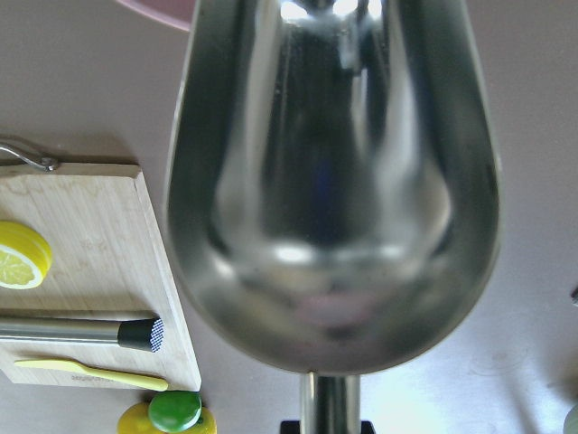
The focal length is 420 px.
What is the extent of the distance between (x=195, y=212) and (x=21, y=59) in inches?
8.22

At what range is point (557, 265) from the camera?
0.37m

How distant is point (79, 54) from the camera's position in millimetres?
259

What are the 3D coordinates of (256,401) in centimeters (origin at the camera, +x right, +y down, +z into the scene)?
(-4.6, 25.1, 56.4)

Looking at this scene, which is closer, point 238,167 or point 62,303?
point 238,167

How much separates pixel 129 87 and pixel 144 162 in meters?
0.06

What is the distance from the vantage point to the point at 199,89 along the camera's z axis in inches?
5.43

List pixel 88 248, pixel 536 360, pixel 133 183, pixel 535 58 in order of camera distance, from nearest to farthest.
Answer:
pixel 535 58 < pixel 133 183 < pixel 88 248 < pixel 536 360

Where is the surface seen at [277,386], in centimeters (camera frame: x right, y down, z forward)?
(-1.6, 21.8, 53.3)

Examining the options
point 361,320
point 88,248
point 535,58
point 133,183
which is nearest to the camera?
point 361,320

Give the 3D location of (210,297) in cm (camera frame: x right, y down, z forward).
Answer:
(-2.6, 2.7, 13.7)

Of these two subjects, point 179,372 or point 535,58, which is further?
point 179,372

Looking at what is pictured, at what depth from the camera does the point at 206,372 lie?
0.52 m

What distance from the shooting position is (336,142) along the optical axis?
15.2 centimetres

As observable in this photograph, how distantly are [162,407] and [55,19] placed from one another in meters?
0.44

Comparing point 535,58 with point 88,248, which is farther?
point 88,248

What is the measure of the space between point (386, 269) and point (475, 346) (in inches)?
14.87

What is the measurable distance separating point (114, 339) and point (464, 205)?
360 millimetres

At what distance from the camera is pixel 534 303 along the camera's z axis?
403 millimetres

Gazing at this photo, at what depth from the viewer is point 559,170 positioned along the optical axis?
0.989 feet

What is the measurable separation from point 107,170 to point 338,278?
8.96 inches

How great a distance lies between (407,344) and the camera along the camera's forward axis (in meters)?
0.13

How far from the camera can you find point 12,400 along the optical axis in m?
0.59
